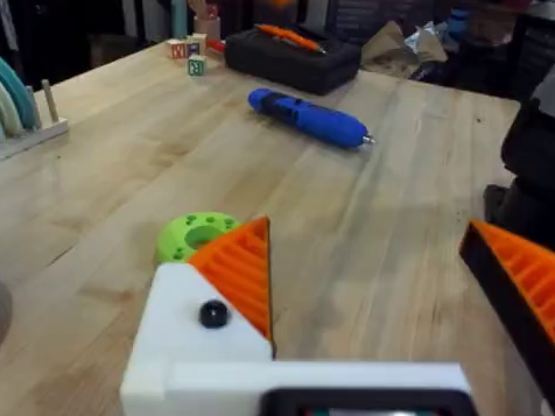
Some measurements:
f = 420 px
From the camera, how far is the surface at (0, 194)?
46.3cm.

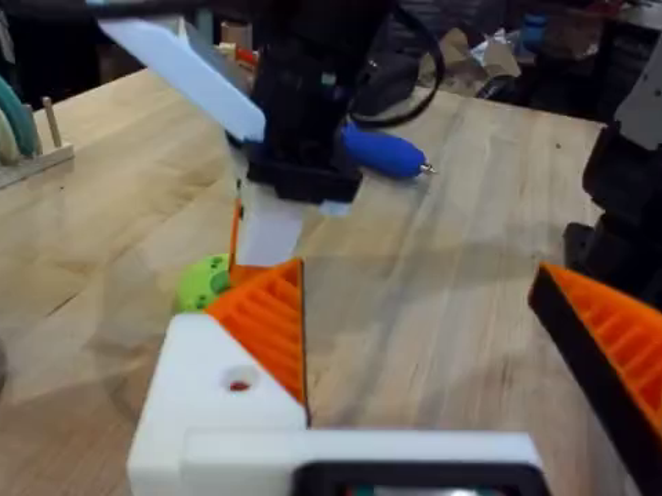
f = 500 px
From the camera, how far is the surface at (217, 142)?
65.9cm.

